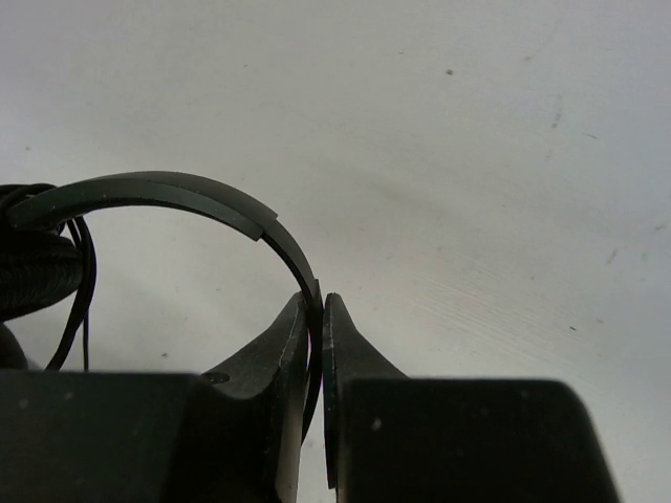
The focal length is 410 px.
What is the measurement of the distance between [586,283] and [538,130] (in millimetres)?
146

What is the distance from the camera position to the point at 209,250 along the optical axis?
0.44 metres

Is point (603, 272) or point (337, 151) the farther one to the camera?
point (337, 151)

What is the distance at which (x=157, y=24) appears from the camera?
1.696ft

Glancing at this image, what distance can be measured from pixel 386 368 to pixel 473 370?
0.30 metres

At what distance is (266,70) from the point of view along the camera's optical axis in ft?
1.52

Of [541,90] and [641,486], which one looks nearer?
[641,486]

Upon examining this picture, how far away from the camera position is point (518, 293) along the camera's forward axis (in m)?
0.35

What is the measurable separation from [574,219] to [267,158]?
0.30 m

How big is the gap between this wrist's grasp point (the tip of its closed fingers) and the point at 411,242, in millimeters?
251

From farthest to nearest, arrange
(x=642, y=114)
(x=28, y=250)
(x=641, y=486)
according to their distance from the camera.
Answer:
(x=642, y=114) > (x=641, y=486) > (x=28, y=250)

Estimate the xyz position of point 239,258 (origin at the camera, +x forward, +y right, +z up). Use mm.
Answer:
(426, -100, -1)

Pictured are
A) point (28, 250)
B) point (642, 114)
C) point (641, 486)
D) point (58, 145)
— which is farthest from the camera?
point (58, 145)

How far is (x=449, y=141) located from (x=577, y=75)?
130mm

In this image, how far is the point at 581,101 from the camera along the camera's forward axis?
37.3 centimetres

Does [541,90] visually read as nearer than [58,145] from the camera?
Yes

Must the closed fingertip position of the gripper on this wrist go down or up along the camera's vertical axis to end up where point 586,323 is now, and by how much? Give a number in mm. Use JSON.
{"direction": "down", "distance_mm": 38}

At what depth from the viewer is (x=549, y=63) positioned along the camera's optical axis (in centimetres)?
38.6

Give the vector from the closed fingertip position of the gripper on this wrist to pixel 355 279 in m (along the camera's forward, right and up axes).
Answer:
(0.243, 0.025, -0.004)

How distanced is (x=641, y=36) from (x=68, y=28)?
678mm

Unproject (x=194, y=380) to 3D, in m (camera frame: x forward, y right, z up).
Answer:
(0.035, -0.012, -0.010)

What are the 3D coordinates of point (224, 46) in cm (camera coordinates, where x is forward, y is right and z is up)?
(48.4, -13.2, 25.1)

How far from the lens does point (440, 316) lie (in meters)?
0.37

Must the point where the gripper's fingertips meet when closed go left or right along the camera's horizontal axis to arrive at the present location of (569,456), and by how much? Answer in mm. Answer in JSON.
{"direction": "right", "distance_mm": 24}

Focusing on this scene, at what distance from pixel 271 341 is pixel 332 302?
3.6 cm

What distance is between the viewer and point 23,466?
3.0 centimetres

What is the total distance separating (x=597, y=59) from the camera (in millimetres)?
376
